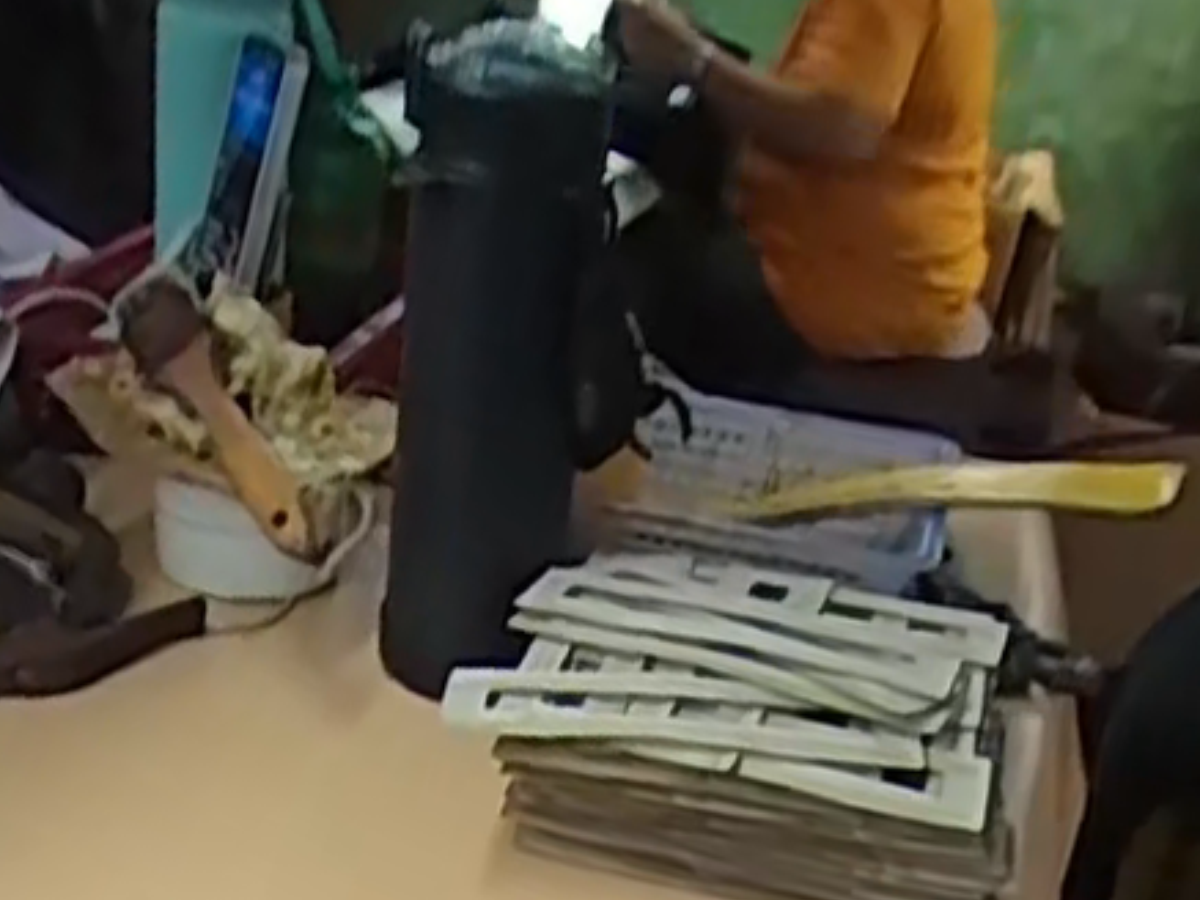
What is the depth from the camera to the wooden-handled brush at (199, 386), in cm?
68.8
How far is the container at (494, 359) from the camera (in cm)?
62.5
